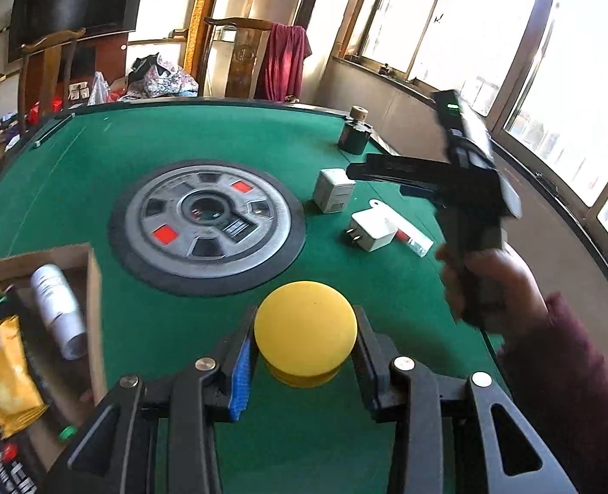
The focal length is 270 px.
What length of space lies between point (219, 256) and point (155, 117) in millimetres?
402

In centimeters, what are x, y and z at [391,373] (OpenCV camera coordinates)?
(2.7, 3.9, 7.2)

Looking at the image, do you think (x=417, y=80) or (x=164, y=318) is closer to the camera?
(x=164, y=318)

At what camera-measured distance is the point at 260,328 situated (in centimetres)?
9.3

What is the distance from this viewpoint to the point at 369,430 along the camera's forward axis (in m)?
0.166

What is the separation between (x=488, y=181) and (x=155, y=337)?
0.924 ft

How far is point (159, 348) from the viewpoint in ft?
0.560

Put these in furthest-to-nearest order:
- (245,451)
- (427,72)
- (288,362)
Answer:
(427,72) > (245,451) > (288,362)

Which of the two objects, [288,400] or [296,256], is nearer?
[288,400]

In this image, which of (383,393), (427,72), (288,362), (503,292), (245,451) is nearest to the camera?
(383,393)

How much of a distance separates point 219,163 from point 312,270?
0.217m

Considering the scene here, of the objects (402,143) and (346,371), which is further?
(402,143)

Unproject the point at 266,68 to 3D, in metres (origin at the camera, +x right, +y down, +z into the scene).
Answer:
(-0.177, -0.834, 1.029)

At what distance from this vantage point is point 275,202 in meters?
0.330

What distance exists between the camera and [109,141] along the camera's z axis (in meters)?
0.344

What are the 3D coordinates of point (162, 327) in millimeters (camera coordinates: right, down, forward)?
(-113, 65, 183)

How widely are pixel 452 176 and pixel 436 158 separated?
1.196m

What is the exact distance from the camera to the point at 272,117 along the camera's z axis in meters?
0.553

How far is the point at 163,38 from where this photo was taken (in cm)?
134.0

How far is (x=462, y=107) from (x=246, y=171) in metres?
0.290

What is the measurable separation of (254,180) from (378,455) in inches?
13.65

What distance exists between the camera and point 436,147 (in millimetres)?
1149

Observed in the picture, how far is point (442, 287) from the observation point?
0.303 m
